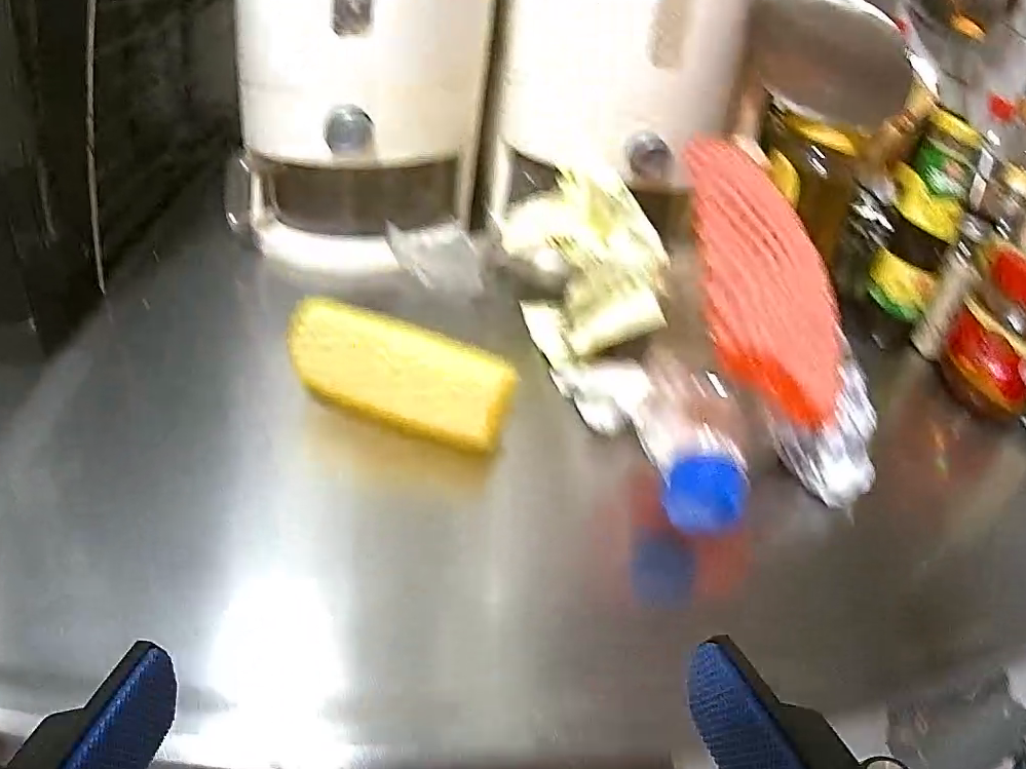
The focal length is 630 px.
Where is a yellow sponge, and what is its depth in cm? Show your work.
Pixel: (385, 369)
Edge pixels: (288, 335), (508, 412)
Span in the image = √((508 - 288)² + (412 - 335)²) = 233 px
Physical span ≈ 9.7 cm
Distance from the camera = focal length × physical span / span in the image = 630 × 9.7 / 233 = 26.2 cm
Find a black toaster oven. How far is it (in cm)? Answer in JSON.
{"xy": [37, 100], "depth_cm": 22.5}
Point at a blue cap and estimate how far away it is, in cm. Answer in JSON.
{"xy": [705, 489], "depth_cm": 20.8}
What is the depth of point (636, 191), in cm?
35.2
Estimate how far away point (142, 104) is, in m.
0.334
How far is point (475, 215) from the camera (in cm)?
44.7
